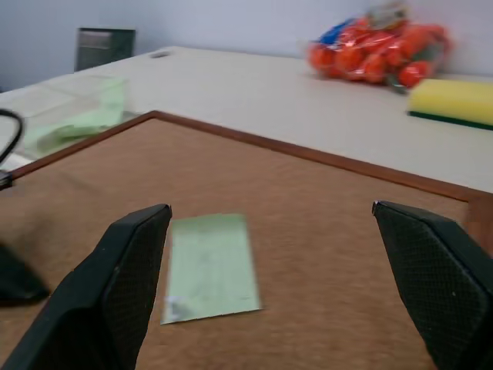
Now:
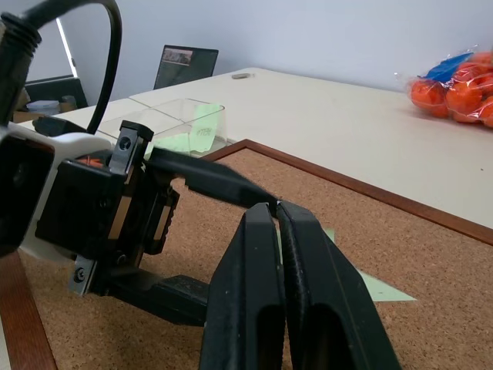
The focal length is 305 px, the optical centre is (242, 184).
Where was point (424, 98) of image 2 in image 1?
[317, 60]
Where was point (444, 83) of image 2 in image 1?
[331, 45]
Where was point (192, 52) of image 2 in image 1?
[109, 34]
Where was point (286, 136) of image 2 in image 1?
[195, 105]
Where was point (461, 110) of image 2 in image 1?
[348, 69]
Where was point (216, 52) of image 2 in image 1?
[133, 32]
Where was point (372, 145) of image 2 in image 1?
[271, 105]
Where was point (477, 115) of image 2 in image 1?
[361, 72]
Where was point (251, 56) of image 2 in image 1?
[170, 34]
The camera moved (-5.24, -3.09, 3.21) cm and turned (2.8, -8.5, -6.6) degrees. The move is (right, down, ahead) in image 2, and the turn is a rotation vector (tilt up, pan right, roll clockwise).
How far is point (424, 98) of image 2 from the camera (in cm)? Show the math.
In image 1: (317, 60)
Lens distortion: small
With the camera's turn undone = (317, 60) rotated by (-2.8, 8.5, 6.6) degrees = (379, 83)
Shift in x = 379 - 424 = -45 px
Pixels from centre = 379 - 242 = 137 px
Depth = (focal length * move right - pixels from centre * move ahead) / shift = (305 * (-5.24) - 137 * 3.21) / (-45) = (-1598.2 - 439.77) / (-45) = -2037.97 / (-45) = 45.3 cm
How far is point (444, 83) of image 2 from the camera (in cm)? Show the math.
In image 1: (331, 45)
Lens distortion: small
With the camera's turn undone = (331, 45) rotated by (-2.8, 8.5, 6.6) degrees = (396, 69)
Shift in x = 396 - 444 = -48 px
Pixels from centre = 396 - 242 = 154 px
Depth = (focal length * move right - pixels from centre * move ahead) / shift = (305 * (-5.24) - 154 * 3.21) / (-48) = (-1598.2 - 494.34) / (-48) = -2092.54 / (-48) = 43.6 cm
